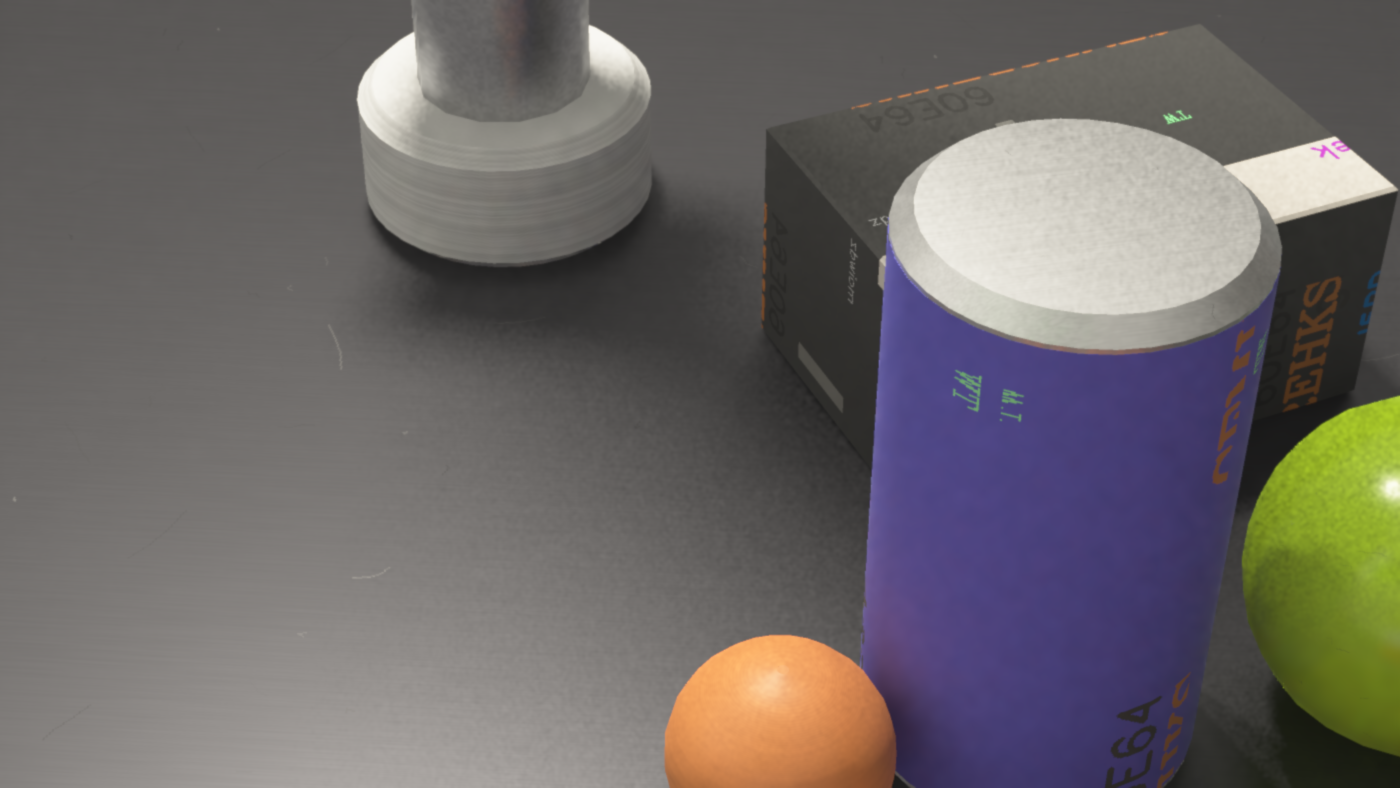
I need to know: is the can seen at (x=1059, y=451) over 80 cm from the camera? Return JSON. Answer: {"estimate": false}
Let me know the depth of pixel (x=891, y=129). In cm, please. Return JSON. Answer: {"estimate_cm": 54.9}
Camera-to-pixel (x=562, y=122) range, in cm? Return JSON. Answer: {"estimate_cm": 59.3}
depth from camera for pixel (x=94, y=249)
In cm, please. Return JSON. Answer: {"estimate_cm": 61.1}
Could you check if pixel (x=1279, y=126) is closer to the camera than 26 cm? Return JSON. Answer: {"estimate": false}
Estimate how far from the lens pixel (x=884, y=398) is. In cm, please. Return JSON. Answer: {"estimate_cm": 42.8}
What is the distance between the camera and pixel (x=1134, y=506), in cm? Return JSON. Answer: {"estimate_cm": 40.9}
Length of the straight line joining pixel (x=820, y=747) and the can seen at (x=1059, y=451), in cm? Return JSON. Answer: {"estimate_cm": 7.1}
